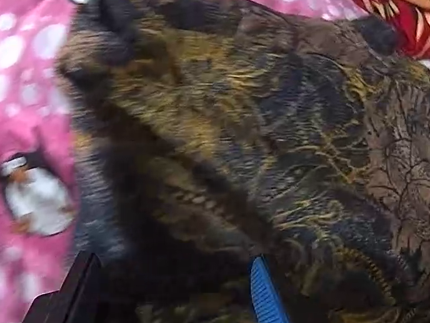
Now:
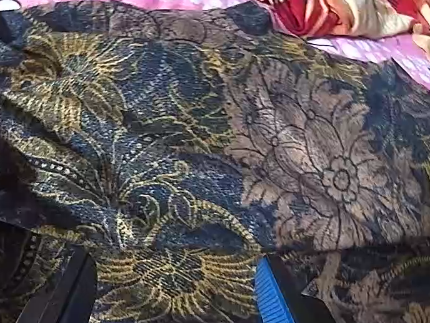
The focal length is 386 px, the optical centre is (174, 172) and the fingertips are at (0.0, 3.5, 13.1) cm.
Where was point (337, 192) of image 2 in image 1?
out of view
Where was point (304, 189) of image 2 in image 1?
out of view
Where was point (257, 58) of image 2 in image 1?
[395, 82]
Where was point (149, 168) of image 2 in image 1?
[297, 207]
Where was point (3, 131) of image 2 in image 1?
[118, 149]
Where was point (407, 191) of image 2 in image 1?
out of view
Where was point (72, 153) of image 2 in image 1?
[205, 184]
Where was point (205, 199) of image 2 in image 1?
[354, 247]
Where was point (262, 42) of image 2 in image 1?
[392, 64]
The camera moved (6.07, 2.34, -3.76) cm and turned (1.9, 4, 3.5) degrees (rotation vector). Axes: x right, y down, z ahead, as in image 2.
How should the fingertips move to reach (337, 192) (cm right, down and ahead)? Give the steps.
In image 1: out of view, so can't triangulate
Depth ~ 24.0 cm
Right of the camera ~ 10.8 cm
Down from the camera ~ 1.4 cm
From the fingertips = (right, down, depth) - fingertips = (10.8, 1.4, 24.0) - (0.0, 3.5, 13.1) = (10.8, -2.1, 10.9) cm
Between the fingers? no
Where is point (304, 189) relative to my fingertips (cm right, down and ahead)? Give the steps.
In image 1: out of view, so can't triangulate
Depth ~ 23.3 cm
Right of the camera ~ 8.1 cm
Down from the camera ~ 1.1 cm
From the fingertips = (right, down, depth) - fingertips = (8.1, 1.1, 23.3) - (0.0, 3.5, 13.1) = (8.1, -2.4, 10.2) cm
Between the fingers? no
